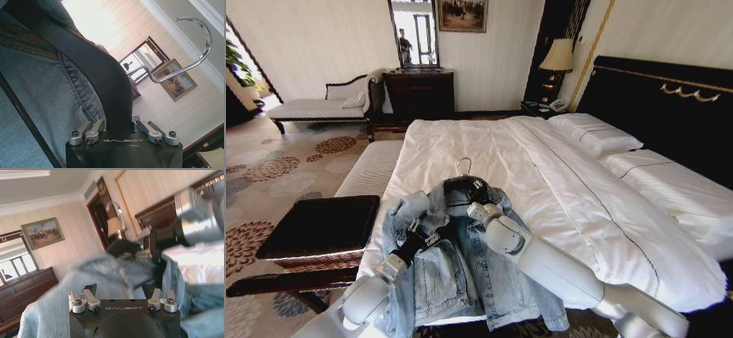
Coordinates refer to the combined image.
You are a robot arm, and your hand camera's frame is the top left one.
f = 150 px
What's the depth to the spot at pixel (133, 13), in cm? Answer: ~360.5 cm
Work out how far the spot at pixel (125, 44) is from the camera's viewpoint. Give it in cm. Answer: ~362.6 cm
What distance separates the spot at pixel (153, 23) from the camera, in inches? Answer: ~138.5 in
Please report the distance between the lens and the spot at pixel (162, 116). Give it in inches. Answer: ~135.3 in
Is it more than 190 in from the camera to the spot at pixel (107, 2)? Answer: no
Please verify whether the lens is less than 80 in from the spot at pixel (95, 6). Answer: no
